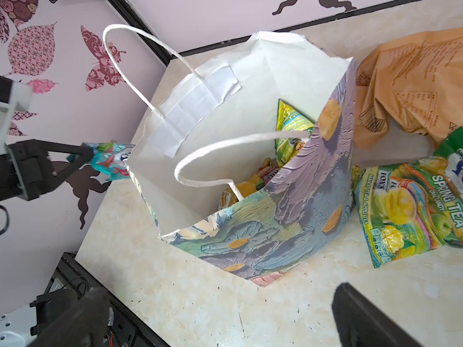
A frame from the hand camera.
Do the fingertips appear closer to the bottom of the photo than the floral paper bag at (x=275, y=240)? yes
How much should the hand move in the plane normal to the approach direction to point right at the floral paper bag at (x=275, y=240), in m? 0.057 meters to the right, 0.080 meters down
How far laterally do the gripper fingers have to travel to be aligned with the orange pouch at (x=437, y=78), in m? 0.284 meters to the right
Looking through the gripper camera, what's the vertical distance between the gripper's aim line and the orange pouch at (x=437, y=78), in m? 0.045 meters up
